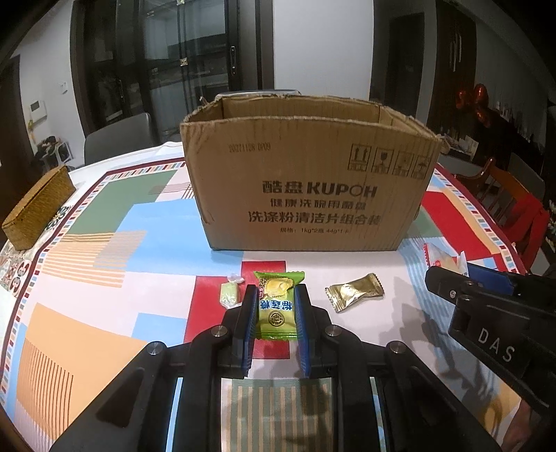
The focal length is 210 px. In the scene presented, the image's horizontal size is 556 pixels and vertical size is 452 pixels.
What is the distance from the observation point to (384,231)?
21.3cm

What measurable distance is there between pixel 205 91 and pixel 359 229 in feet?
4.697

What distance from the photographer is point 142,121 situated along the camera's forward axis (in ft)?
1.960

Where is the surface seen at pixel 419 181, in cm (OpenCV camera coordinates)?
(13.5, -5.2, 16.4)

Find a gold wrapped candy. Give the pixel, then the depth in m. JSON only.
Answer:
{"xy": [354, 292], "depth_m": 0.193}

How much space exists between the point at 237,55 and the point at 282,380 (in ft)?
4.854

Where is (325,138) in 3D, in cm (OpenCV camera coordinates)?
(3.7, -7.4, 14.6)

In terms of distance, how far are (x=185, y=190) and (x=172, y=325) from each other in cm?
24.8

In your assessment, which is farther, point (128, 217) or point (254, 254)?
point (128, 217)

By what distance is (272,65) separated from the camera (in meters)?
0.939

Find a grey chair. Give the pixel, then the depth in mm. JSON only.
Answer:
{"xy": [118, 139], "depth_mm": 598}

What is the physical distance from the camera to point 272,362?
15.7cm

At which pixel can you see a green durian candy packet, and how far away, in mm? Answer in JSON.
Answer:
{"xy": [278, 306], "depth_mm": 111}

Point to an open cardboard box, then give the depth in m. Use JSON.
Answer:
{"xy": [309, 181], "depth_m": 0.174}

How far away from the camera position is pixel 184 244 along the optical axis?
25.4 cm

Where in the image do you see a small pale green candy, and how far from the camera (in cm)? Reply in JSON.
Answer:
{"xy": [230, 296], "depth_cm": 19.5}

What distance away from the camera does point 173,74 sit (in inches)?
39.47

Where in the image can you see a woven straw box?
[38,209]

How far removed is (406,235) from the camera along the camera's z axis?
261 millimetres

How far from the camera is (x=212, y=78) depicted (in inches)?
41.85

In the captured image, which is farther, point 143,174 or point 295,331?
point 143,174

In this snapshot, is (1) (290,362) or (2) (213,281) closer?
(1) (290,362)

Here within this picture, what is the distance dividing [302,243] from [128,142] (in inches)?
30.88
